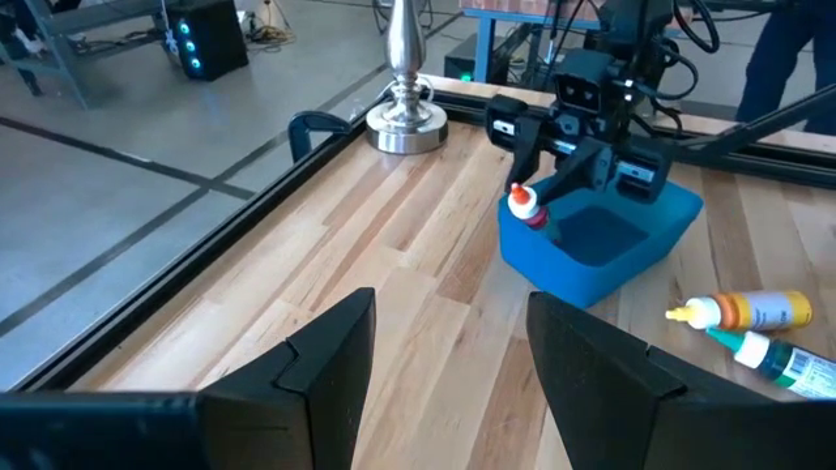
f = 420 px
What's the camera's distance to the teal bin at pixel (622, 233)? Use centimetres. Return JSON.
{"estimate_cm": 49.7}

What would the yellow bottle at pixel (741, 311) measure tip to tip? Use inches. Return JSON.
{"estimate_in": 4.9}

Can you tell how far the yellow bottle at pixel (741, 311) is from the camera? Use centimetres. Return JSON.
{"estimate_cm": 38.0}

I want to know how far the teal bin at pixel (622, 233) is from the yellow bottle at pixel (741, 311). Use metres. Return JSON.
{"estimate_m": 0.147}

